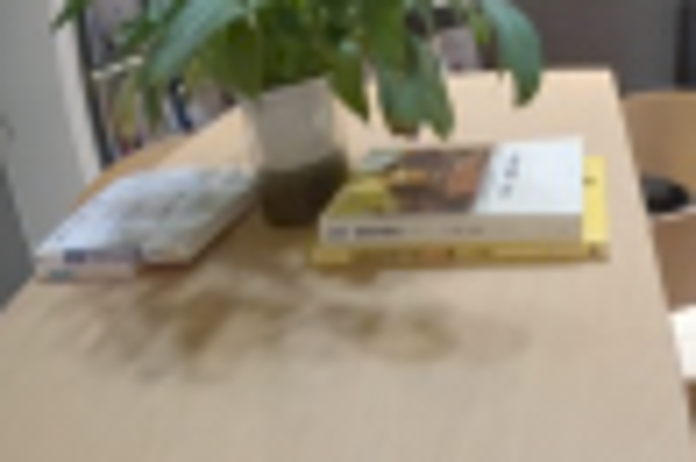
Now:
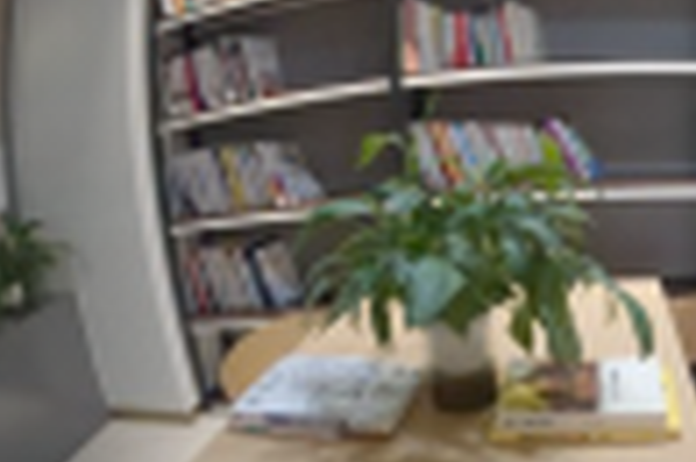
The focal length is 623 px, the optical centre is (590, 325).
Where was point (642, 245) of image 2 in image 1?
[606, 51]
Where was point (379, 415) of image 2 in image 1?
[179, 236]
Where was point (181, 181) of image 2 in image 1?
[102, 24]
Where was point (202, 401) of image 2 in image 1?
hidden
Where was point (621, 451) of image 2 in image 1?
[505, 276]
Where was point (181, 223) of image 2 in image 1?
[102, 67]
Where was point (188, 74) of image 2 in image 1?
out of view
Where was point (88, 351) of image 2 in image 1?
[19, 220]
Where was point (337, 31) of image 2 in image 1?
out of view
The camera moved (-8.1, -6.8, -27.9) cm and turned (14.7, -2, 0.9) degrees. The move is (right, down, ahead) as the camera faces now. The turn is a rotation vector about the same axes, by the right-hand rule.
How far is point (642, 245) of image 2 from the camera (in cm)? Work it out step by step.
Same point in image 1: (606, 51)
Lens distortion: too large to triangulate
Depth ≈ 237.7 cm
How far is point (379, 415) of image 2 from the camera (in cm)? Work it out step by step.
Same point in image 1: (179, 236)
Lens distortion: too large to triangulate
Depth ≈ 75.7 cm
